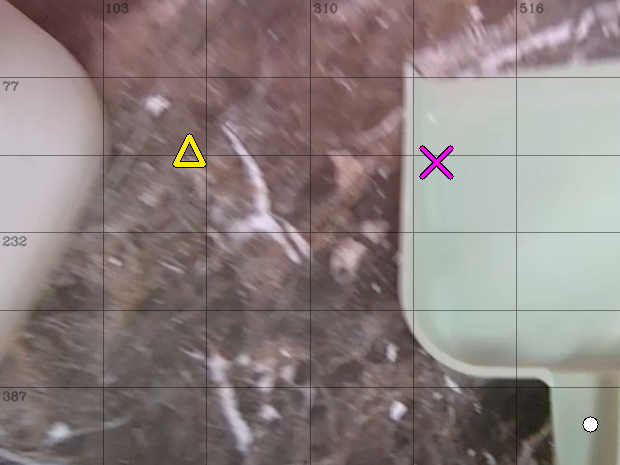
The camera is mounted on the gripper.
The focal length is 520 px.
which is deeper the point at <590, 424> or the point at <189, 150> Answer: The point at <189, 150>
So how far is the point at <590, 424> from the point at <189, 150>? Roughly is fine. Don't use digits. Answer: Twenty centimetres
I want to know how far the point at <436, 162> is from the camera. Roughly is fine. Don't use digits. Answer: Twenty centimetres
